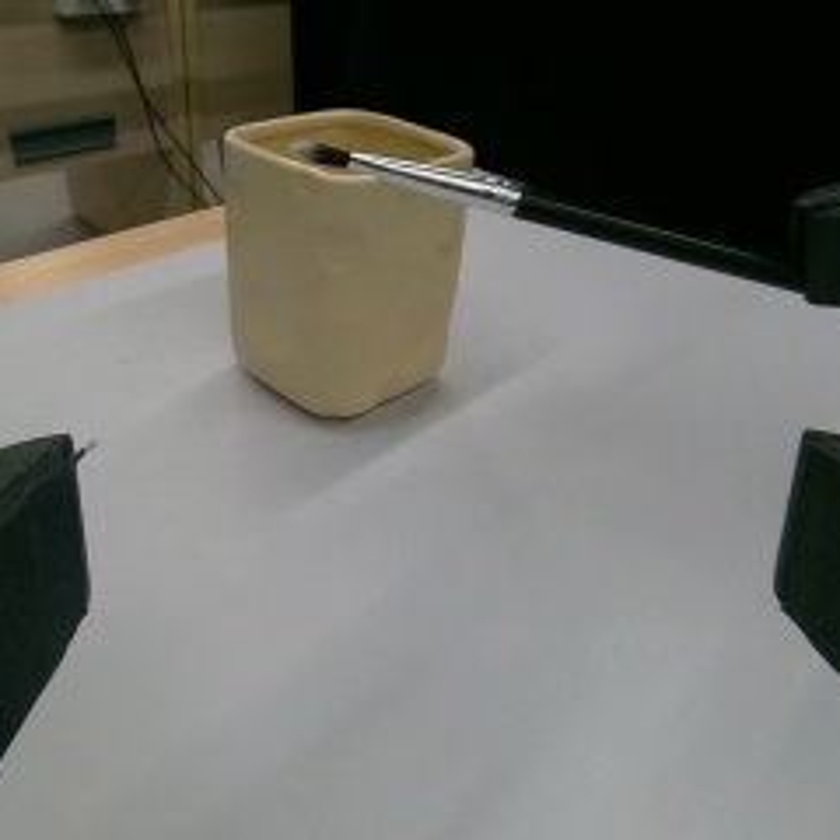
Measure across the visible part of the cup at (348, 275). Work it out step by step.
Real size: about 13.8 cm
Edge pixels: (348, 110), (348, 414)
Apparent size = 414 - 110 = 304 px
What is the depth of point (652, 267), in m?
0.489
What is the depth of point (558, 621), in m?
0.249
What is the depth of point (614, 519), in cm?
29.1
